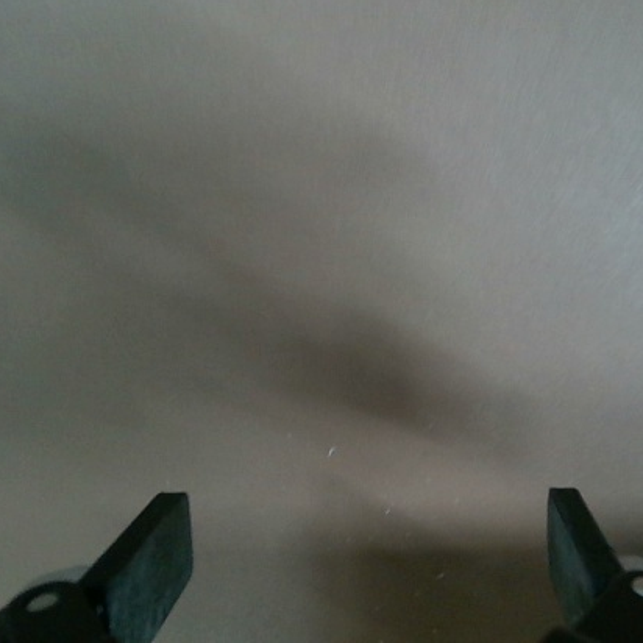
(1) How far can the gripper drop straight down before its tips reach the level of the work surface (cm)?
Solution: about 4.5 centimetres
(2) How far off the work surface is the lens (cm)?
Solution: about 19.1 centimetres
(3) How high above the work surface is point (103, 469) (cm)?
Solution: about 0.0 centimetres
